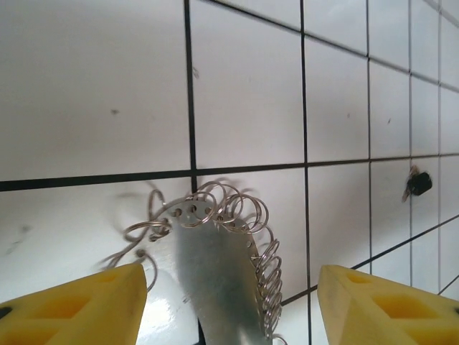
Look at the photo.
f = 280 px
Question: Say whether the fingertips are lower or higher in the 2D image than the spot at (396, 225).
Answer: lower

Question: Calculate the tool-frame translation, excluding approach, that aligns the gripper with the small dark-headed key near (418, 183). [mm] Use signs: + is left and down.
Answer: [-224, 87]

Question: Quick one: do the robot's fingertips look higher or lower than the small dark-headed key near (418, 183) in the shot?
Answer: lower

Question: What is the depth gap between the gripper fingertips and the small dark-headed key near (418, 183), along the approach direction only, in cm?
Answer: 22.8

